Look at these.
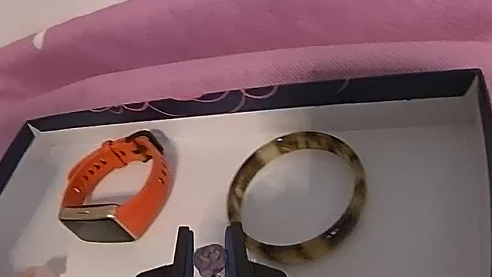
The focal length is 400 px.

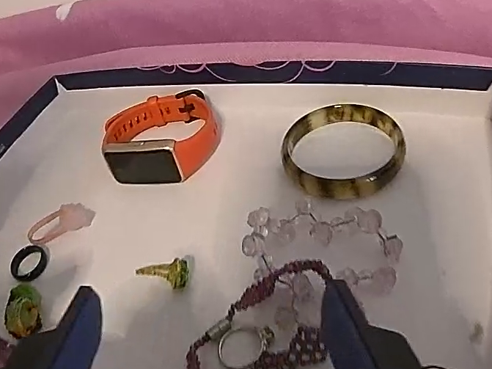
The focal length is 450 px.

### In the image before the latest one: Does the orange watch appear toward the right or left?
left

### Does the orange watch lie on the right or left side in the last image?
left

